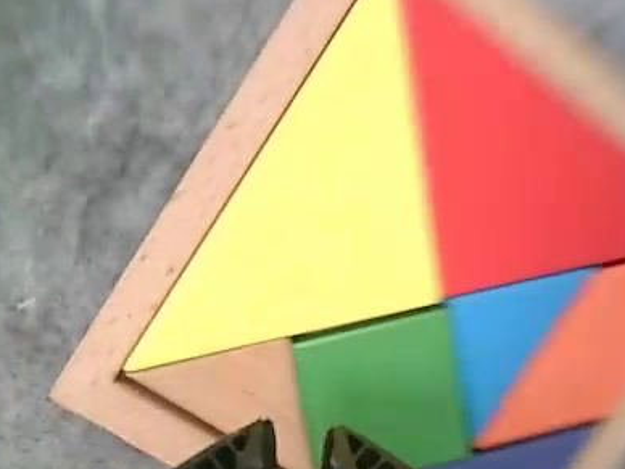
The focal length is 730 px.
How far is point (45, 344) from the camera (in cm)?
16.7
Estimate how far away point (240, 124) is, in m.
0.168
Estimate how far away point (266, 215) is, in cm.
17.2
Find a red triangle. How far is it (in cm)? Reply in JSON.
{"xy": [538, 195], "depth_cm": 18.4}
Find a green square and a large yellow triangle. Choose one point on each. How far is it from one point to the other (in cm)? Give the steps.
Green square: at (380, 379), depth: about 18.1 cm
Large yellow triangle: at (321, 242), depth: about 17.5 cm
Offset across the image: about 3.6 cm
Depth offset = 18.1 - 17.5 = 0.6 cm
Distance = sqrt(offset across the image^2 + depth offset^2) = sqrt(3.6^2 + 0.6^2) = 3.6 cm
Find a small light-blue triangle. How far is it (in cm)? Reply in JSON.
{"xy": [500, 324], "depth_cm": 18.6}
